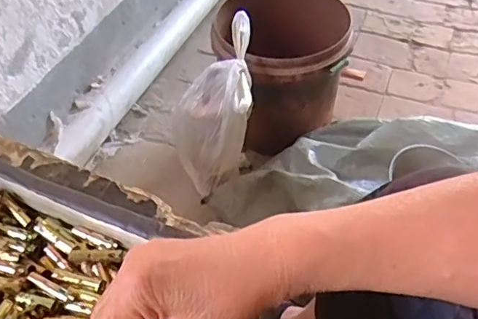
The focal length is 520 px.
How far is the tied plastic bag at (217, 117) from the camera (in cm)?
88.5
